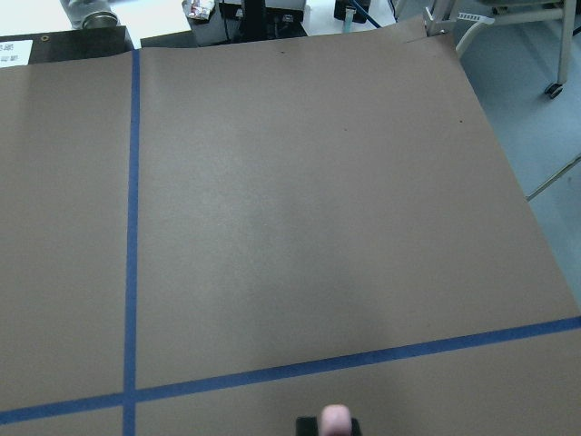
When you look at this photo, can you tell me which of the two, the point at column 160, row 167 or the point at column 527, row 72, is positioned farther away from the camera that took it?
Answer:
the point at column 527, row 72
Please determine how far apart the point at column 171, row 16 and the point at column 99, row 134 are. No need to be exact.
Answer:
357 mm
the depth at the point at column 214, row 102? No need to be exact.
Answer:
494 mm
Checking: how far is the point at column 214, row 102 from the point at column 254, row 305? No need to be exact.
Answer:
250 mm
